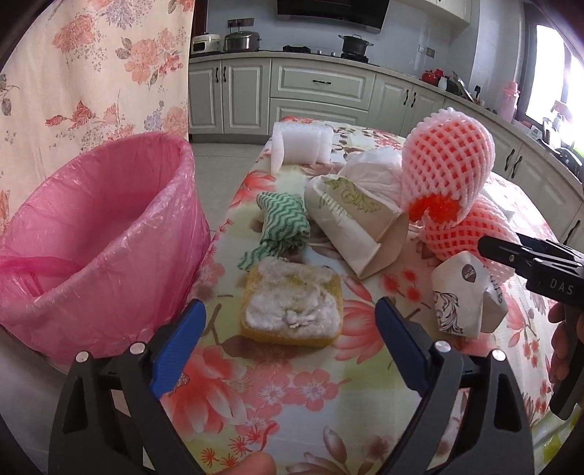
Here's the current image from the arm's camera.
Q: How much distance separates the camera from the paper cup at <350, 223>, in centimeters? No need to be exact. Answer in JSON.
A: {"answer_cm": 18}
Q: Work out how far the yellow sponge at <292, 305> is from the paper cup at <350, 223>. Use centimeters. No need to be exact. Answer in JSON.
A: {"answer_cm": 9}
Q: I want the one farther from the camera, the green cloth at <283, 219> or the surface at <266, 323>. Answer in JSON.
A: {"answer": "green cloth at <283, 219>"}
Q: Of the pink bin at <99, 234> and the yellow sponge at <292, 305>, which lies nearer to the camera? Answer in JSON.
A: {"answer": "yellow sponge"}
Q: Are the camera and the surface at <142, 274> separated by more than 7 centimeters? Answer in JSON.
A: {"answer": true}
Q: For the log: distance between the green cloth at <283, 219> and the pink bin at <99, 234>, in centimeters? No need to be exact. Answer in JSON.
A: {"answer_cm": 28}
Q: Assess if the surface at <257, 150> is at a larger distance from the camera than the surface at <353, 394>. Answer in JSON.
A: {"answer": true}
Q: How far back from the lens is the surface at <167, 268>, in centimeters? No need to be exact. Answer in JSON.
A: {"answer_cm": 13}
